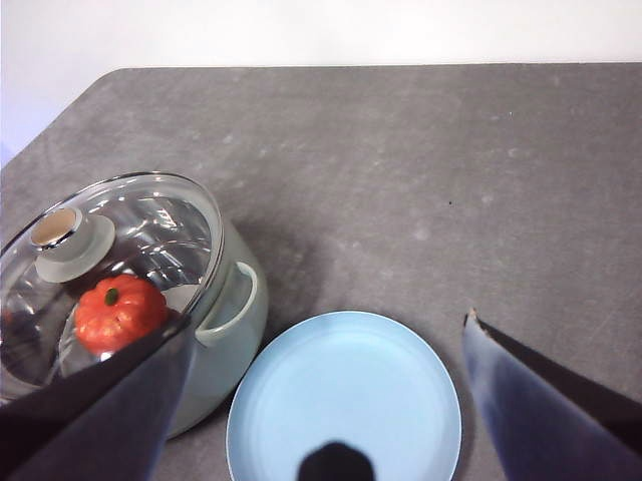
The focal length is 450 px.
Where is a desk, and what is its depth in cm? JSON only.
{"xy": [402, 169], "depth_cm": 58.3}
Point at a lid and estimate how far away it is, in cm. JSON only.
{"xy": [150, 215], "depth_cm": 46.9}
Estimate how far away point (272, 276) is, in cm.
52.2
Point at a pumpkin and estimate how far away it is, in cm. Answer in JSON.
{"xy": [121, 311], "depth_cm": 40.1}
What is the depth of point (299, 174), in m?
0.623
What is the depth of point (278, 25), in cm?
76.4
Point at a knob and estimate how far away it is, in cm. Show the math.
Location: (72, 244)
Edge pixels: (59, 209), (86, 273)
Span in the image = √((86 − 59)² + (273 − 209)²) = 69 px
True span ≈ 5.6 cm
Depth = focal length × true span / span in the image = 450 × 5.6 / 69 = 36.5 cm
